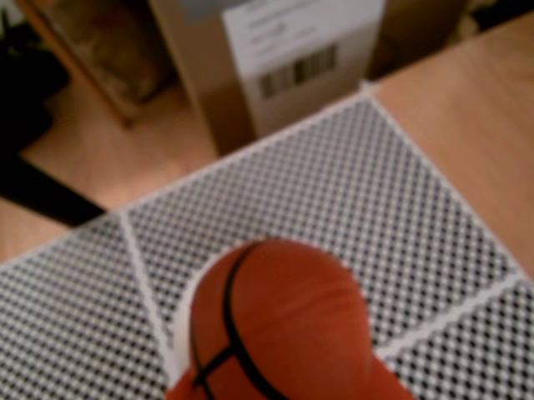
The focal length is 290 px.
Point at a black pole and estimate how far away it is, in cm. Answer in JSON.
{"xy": [25, 185], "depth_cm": 20.3}
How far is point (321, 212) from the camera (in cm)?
24.8
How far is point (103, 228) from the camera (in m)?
0.260
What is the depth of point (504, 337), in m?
0.202
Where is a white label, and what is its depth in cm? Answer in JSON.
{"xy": [301, 52], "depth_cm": 37.2}
